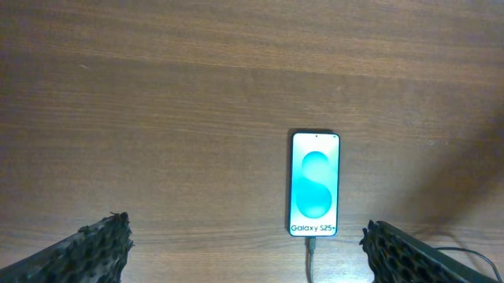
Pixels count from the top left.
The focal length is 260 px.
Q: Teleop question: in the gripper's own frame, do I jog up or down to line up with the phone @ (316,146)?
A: Down.
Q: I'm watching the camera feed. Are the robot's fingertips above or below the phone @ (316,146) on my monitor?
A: Below.
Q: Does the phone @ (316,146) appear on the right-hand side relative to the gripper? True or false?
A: True.
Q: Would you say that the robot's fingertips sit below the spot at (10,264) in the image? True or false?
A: False.
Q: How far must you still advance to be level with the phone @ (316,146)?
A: 27.7 cm.
